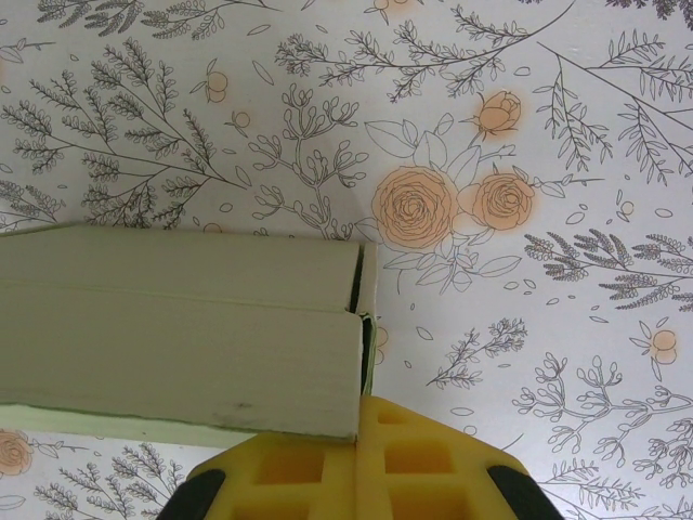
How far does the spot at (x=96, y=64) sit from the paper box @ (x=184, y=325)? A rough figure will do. roughly 16 centimetres
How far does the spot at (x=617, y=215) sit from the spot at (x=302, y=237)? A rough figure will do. roughly 15 centimetres
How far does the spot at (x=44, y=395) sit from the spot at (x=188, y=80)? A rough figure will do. roughly 16 centimetres
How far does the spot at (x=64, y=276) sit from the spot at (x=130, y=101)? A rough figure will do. roughly 10 centimetres
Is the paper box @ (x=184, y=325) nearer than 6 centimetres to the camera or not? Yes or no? no
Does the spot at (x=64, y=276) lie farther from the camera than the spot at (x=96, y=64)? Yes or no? no
